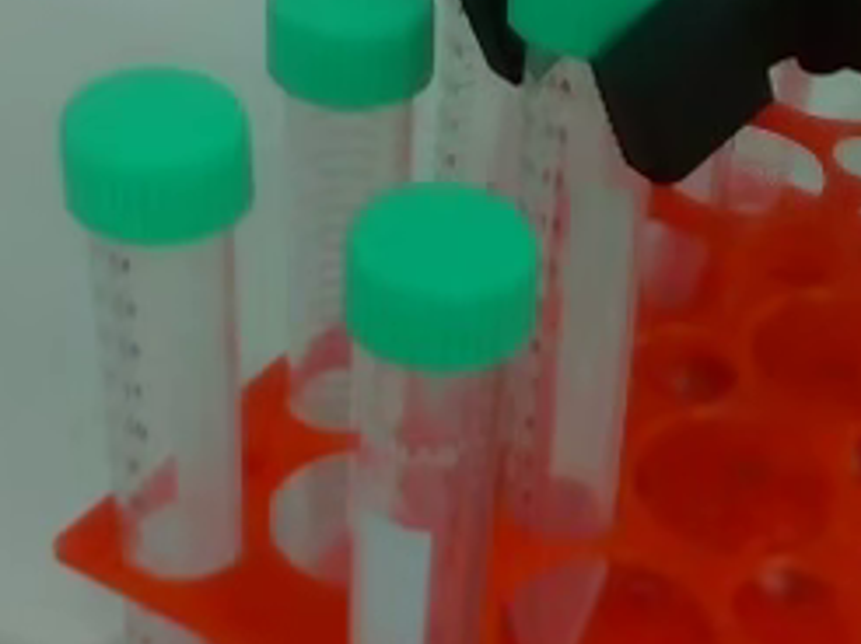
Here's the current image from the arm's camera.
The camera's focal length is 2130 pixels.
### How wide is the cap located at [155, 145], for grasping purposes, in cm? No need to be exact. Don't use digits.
Two centimetres.

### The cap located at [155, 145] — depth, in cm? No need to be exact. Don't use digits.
Twenty-three centimetres.

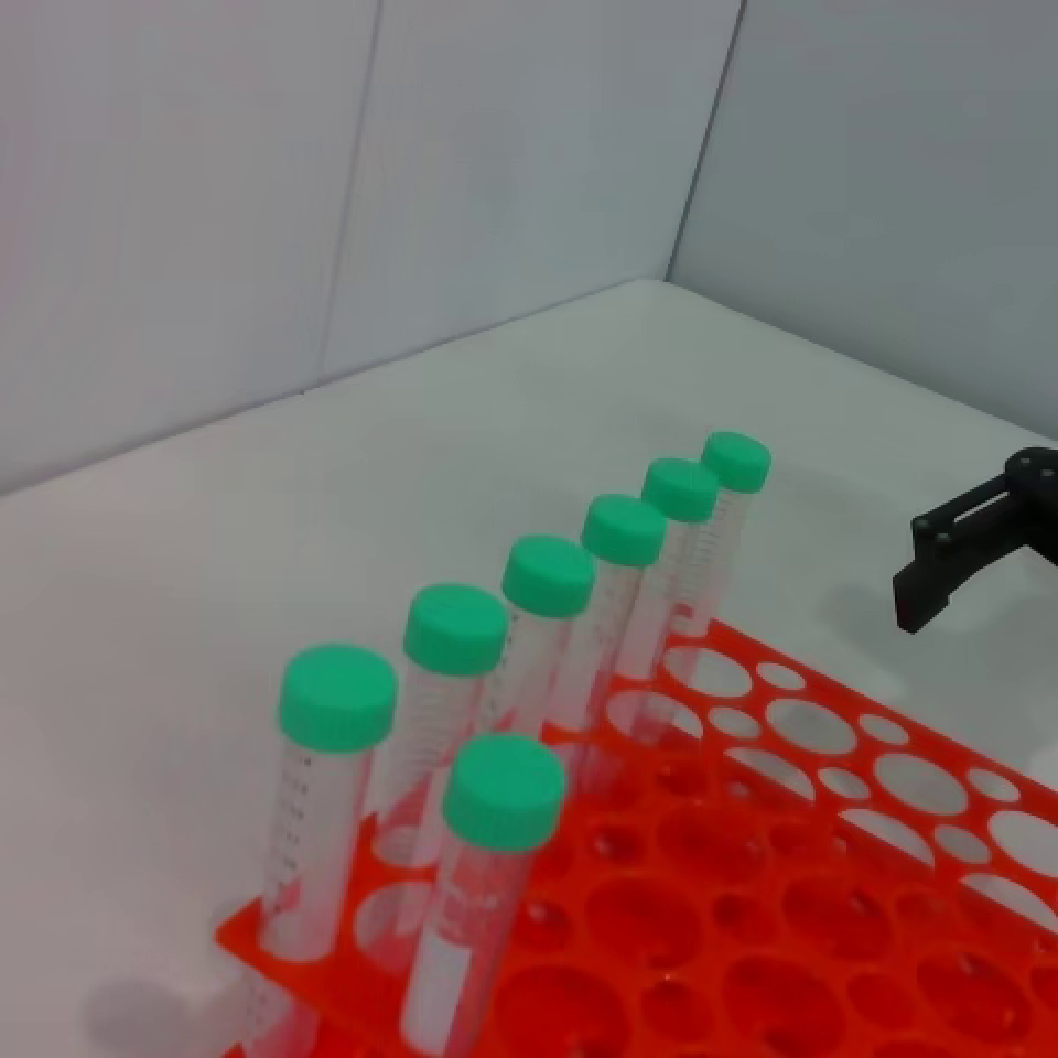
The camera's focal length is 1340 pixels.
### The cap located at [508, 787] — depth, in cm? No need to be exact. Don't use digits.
Twenty-three centimetres.

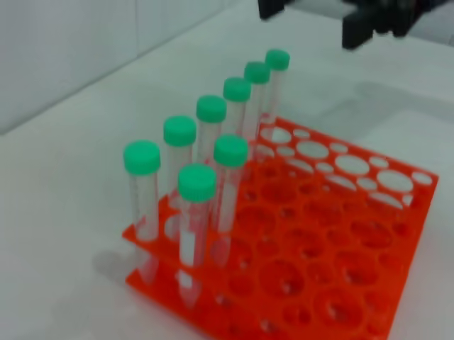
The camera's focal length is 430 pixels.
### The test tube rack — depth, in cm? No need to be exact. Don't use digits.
Twenty-nine centimetres.

